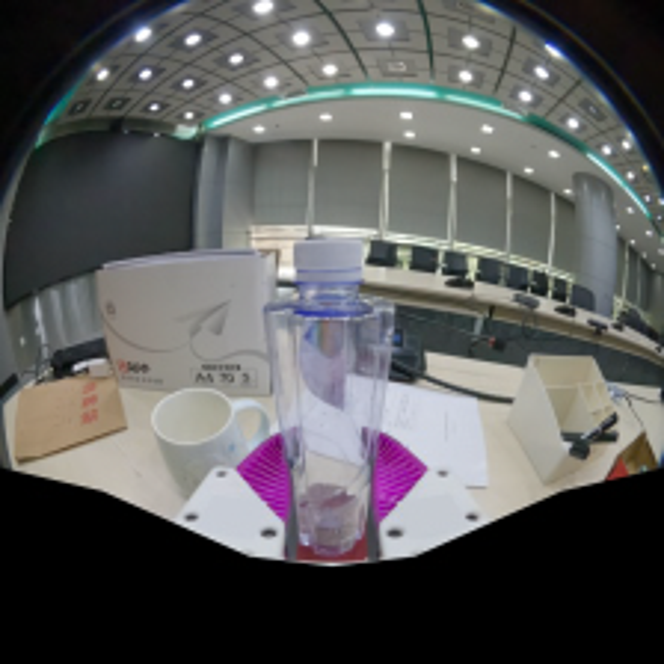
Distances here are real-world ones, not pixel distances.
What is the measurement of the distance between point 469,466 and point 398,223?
4870 millimetres

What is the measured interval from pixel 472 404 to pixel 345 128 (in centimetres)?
467.0

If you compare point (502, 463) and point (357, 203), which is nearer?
point (502, 463)

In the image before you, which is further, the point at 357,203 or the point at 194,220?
the point at 357,203

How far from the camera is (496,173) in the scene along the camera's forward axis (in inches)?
146.42

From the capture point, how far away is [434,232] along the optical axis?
4443mm

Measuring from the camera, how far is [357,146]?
4023 millimetres

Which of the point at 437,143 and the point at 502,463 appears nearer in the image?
the point at 502,463

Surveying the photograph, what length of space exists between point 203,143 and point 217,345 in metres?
4.858

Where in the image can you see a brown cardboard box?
[60,410]

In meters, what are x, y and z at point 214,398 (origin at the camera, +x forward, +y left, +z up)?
(0.229, 0.116, -0.067)

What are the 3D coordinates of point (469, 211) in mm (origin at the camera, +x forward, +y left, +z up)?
(4170, -2668, 2324)

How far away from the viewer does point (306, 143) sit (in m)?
4.101

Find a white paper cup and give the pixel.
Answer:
[197, 440]

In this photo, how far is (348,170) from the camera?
4224 mm

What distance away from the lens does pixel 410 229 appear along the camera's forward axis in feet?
14.741

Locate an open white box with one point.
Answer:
(558, 416)

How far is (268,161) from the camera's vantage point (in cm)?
431.7

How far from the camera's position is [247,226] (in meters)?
4.659

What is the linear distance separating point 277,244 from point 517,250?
5016mm

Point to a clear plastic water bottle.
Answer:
(324, 357)
